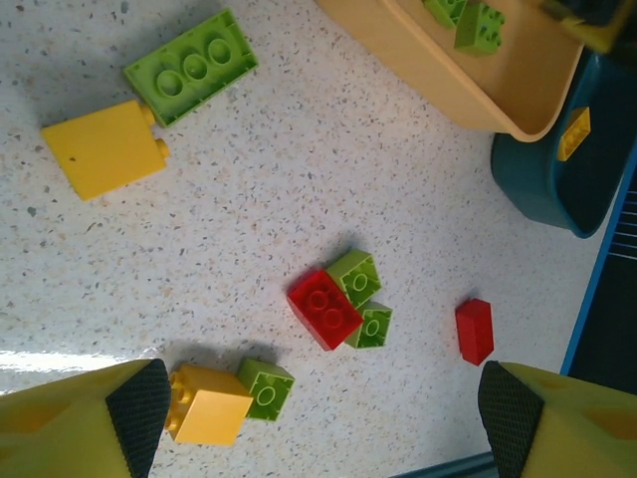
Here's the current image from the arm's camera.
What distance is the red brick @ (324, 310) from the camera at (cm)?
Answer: 26.9 cm
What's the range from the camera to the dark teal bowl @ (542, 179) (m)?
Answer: 0.335 m
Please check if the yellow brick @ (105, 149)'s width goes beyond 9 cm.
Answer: no
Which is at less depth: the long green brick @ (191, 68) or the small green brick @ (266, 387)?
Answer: the long green brick
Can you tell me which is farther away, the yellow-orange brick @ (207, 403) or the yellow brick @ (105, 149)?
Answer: the yellow-orange brick
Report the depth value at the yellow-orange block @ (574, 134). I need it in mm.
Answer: 426 mm
